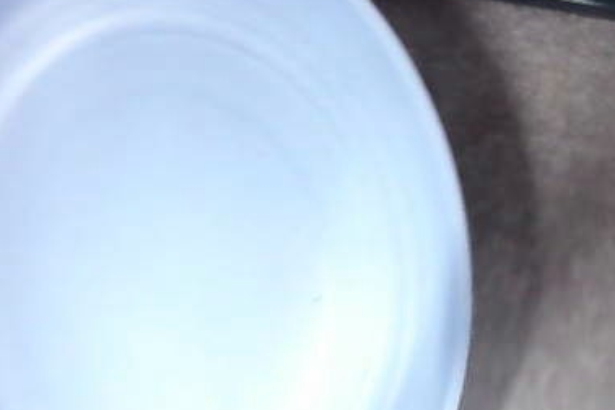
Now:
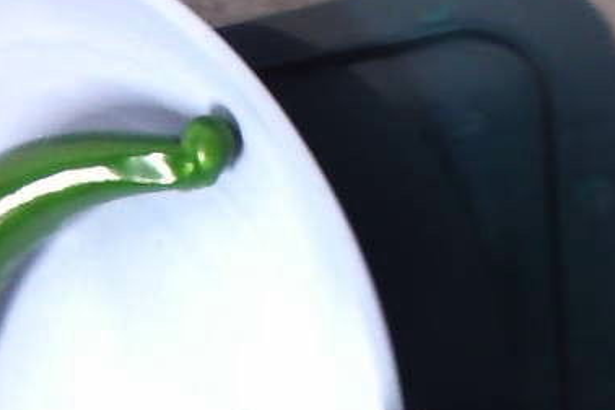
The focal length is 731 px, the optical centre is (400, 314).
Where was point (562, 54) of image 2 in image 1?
out of view
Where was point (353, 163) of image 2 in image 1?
out of view
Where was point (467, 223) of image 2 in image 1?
out of view
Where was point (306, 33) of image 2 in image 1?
out of view
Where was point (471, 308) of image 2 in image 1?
out of view
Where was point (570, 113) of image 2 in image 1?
out of view
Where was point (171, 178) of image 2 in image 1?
out of view
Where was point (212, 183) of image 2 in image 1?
out of view
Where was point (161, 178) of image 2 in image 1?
out of view
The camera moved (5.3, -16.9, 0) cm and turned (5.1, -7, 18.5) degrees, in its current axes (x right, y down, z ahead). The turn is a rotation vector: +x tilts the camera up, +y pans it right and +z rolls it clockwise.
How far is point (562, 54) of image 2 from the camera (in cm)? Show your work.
Same point in image 1: out of view, so can't triangulate
Estimated depth: about 12.1 cm
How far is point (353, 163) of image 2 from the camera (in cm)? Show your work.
Same point in image 1: out of view, so can't triangulate
Estimated depth: about 14.1 cm
